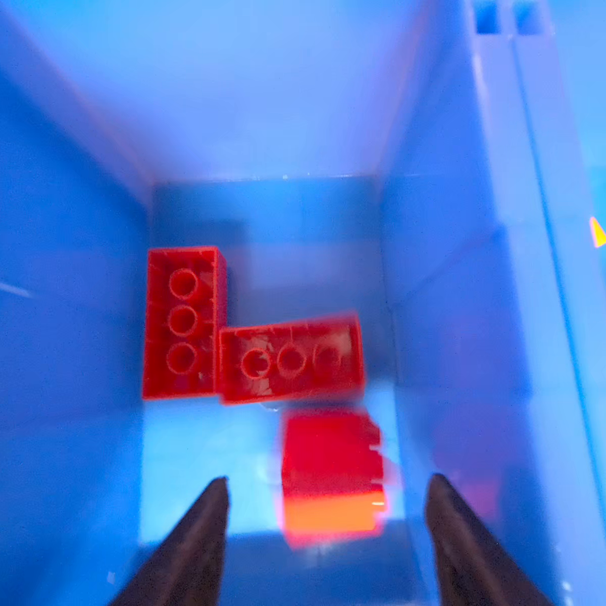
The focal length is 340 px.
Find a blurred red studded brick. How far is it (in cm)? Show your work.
Location: (332, 461)
Endpoints: (281, 479), (384, 475)
Span in the image = √((384 − 281)² + (479 − 475)²) = 103 px
Actual span ≈ 4.0 cm
Depth = focal length × actual span ÷ span in the image = 340 × 4.0 ÷ 103 = 13.2 cm
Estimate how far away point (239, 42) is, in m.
0.11
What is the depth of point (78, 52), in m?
0.11
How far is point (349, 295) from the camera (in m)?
0.18
